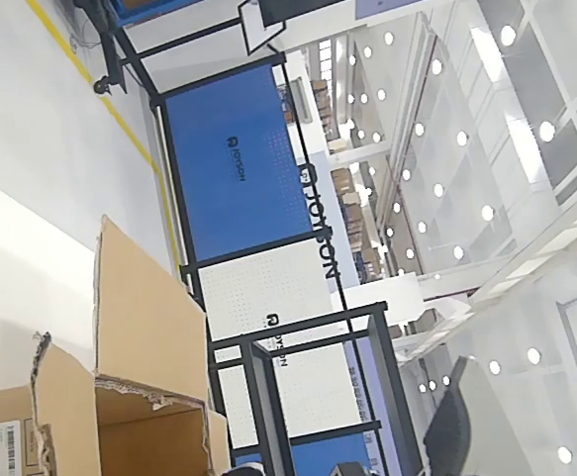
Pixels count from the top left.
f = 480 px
Is pixel (288, 130) out past 7.8 meters from the camera?
no
Depth estimate for the box at pixel (145, 457), please. (in meters)
0.54
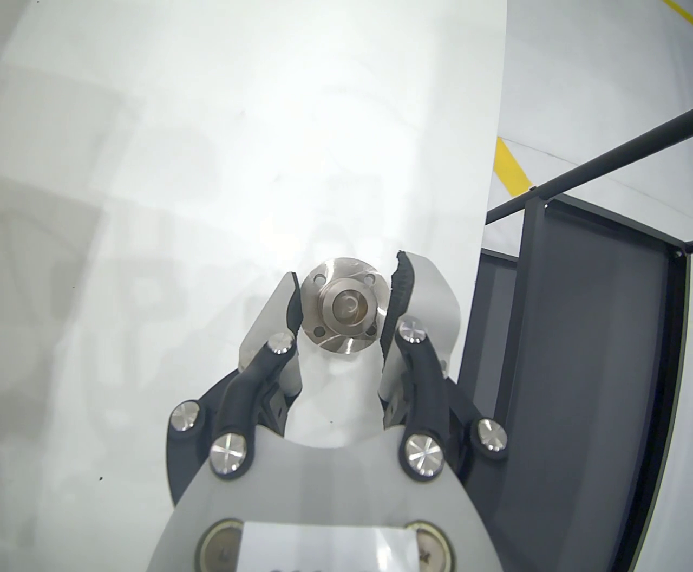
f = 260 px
Is pixel (129, 458) out past 0.07 meters from the camera?
yes
Depth estimate for the metal flange at pixel (346, 325), please. (in meters)
0.13
